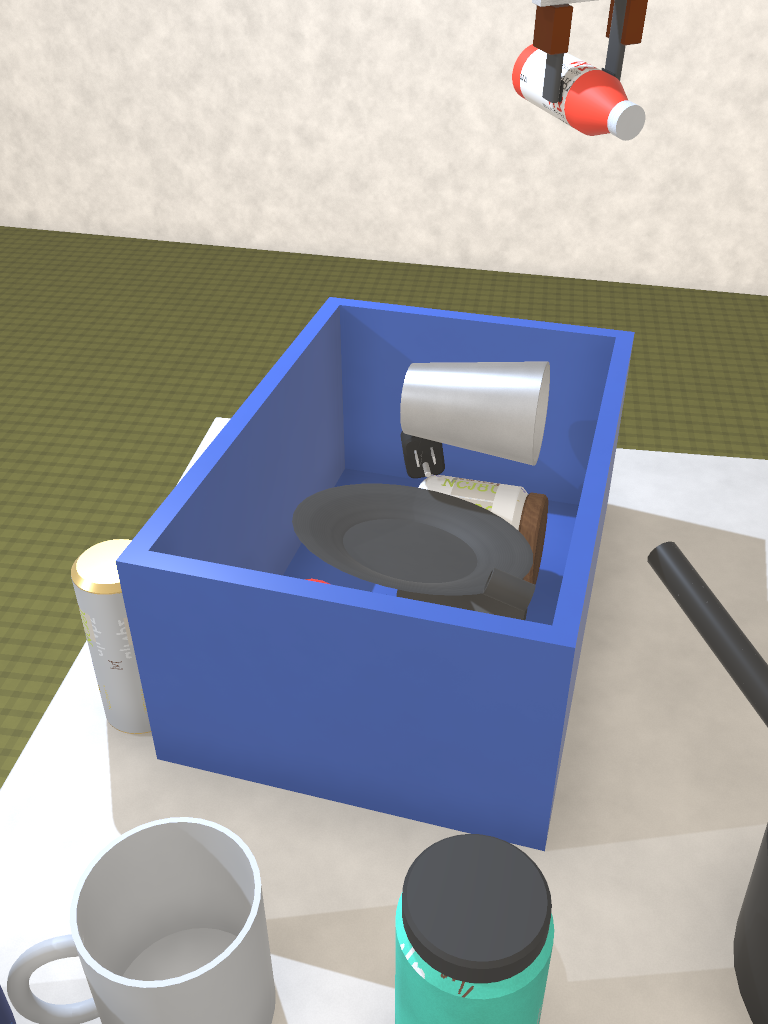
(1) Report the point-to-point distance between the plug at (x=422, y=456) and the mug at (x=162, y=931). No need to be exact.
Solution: About 38 cm
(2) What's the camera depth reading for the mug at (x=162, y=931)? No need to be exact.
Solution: About 55 cm
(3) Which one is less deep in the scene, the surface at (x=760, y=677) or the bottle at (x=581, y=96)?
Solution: The surface at (x=760, y=677)
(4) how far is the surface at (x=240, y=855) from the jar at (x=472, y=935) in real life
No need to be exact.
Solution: About 14 cm
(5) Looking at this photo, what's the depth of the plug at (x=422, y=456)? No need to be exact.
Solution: About 77 cm
